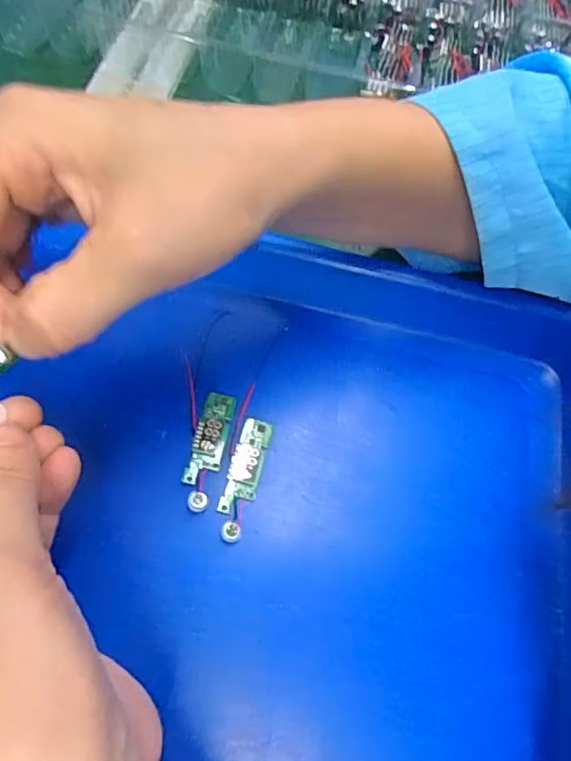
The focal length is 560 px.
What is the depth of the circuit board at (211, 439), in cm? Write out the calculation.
Edge pixels: (220, 393), (195, 485)
Physical span ≈ 4.0 cm
Apparent span = √((220 - 195)² + (485 - 393)²) = 95 px
Depth = focal length · physical span / apparent span = 560 · 4.0 / 95 = 23.6 cm
